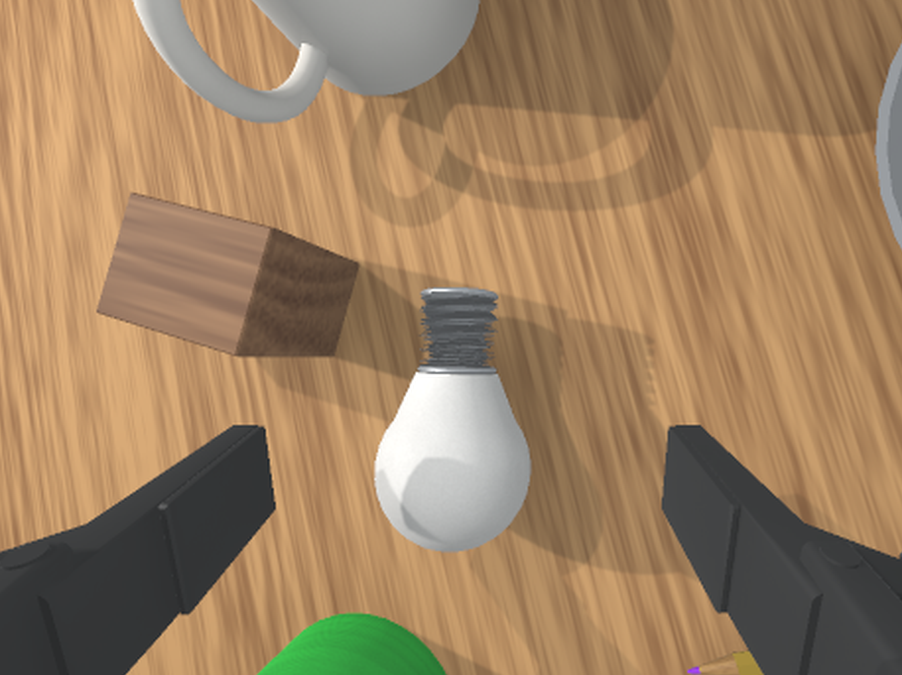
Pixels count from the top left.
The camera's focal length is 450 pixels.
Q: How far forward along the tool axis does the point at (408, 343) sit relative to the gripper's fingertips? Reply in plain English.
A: The point at (408, 343) is 3 inches ahead.
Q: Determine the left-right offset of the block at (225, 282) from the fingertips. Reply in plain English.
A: About 3 inches to the left.
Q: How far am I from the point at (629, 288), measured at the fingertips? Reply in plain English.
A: Approximately 4 inches.
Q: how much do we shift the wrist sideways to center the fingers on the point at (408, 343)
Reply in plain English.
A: 1 inch to the left.
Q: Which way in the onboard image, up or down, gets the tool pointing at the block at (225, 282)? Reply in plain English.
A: Shift up, then it points at the block at (225, 282).
